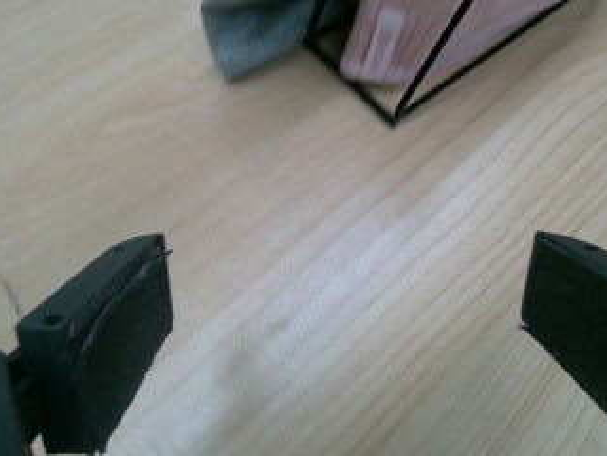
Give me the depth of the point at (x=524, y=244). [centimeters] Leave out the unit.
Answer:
17.0
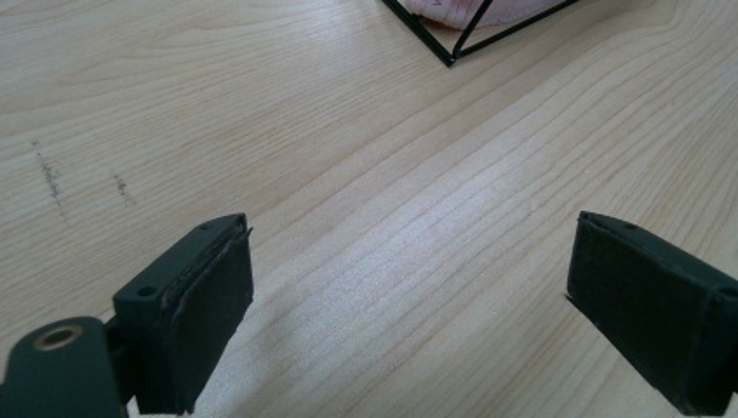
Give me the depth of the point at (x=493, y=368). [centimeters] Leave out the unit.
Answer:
12.6
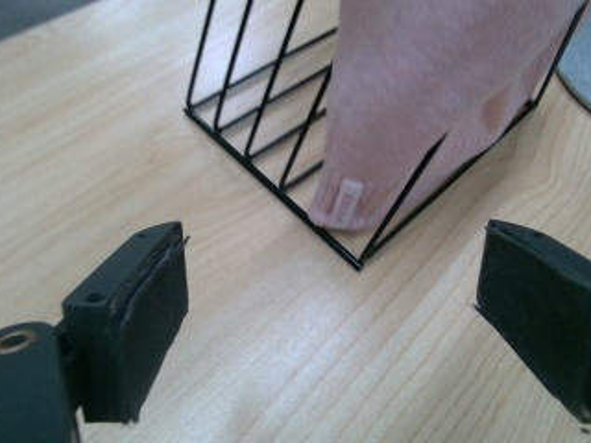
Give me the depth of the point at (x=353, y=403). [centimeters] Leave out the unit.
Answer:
17.7
